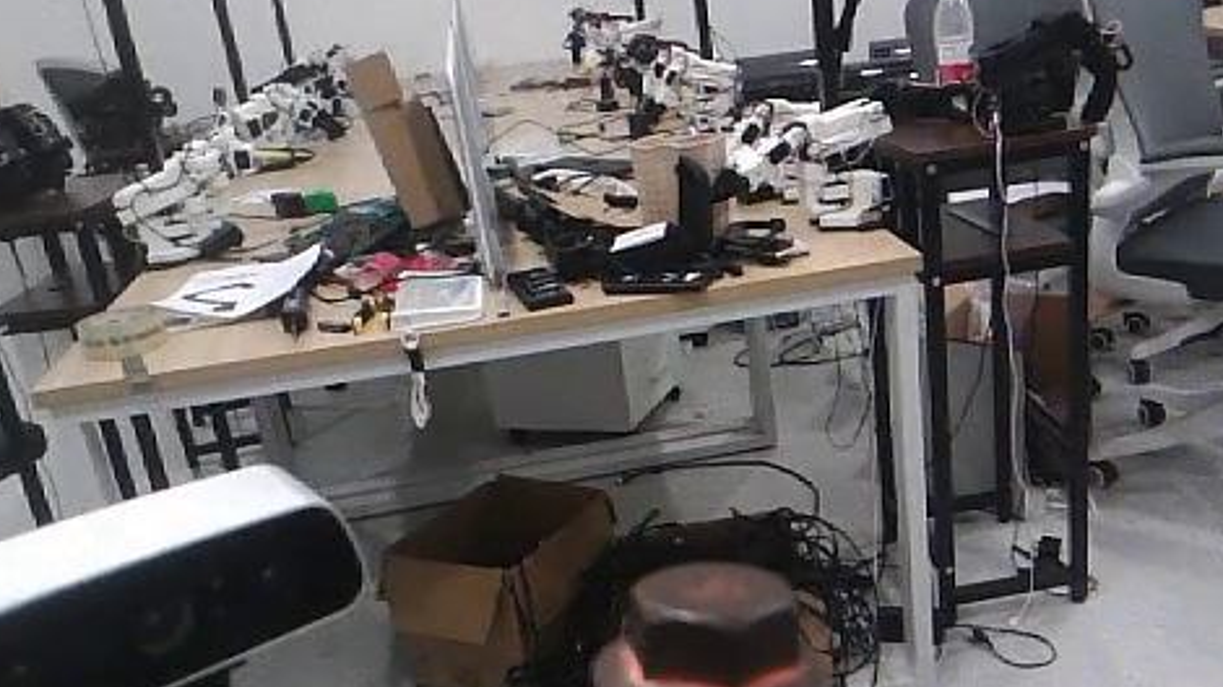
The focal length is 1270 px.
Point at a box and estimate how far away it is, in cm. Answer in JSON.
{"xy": [485, 579], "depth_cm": 207.0}
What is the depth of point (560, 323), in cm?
174.4
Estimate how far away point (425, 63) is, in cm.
387.9
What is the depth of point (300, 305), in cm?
191.8
